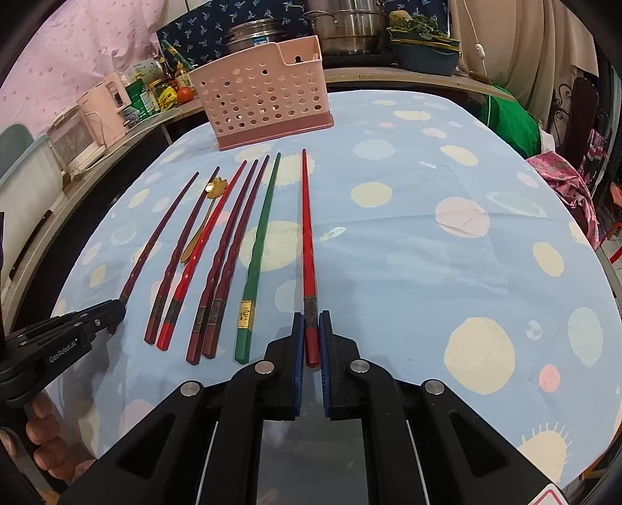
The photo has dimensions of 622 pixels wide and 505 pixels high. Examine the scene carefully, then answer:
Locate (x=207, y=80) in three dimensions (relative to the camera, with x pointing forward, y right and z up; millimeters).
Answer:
(244, -148, 253)

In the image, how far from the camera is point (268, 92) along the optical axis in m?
0.265

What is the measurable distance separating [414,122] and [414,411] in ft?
1.190

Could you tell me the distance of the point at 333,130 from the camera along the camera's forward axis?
0.968 ft

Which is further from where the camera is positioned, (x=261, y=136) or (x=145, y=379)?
(x=261, y=136)

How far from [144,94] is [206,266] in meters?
0.939

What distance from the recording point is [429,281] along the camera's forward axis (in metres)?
0.136

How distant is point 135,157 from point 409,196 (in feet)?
2.538

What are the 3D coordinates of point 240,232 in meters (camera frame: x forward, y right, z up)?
(0.192, -0.059, 0.023)

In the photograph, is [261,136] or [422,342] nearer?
[422,342]

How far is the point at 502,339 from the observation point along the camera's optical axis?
0.335 ft

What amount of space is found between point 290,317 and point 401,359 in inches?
2.69

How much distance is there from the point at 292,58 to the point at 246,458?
417 millimetres

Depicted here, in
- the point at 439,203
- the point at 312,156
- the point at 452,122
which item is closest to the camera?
the point at 439,203

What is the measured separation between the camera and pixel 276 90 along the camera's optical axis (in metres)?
0.264

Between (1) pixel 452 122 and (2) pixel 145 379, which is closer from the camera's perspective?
(2) pixel 145 379

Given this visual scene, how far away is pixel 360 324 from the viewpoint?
12.9 centimetres

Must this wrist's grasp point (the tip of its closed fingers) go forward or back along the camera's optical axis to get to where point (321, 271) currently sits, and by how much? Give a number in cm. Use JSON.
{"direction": "forward", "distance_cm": 2.8}

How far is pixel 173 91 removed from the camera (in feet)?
2.409

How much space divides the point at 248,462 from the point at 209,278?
14.7 centimetres

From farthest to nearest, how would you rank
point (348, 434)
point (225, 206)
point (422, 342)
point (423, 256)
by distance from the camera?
point (225, 206) → point (423, 256) → point (422, 342) → point (348, 434)

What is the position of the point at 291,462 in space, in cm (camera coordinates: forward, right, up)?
(8.7, -1.0, -9.9)

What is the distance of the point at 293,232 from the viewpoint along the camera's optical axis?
0.184m

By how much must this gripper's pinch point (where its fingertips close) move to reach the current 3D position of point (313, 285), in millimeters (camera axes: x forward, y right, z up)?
(15, -1, 22)

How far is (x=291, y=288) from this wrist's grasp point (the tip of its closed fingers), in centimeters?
3.4

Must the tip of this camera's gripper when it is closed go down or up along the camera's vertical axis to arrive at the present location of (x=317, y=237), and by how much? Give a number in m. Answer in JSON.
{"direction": "up", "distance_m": 0.054}

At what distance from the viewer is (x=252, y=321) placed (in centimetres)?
14.2
